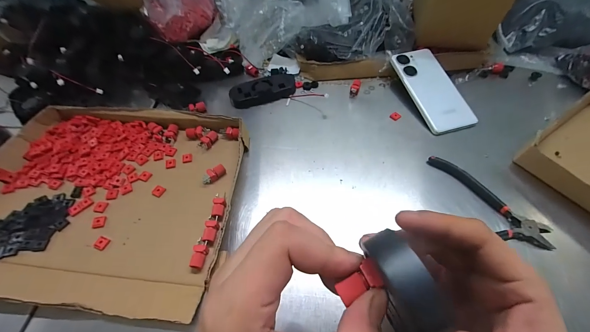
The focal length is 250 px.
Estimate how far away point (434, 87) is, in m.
0.404
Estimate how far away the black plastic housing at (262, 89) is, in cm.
43.6
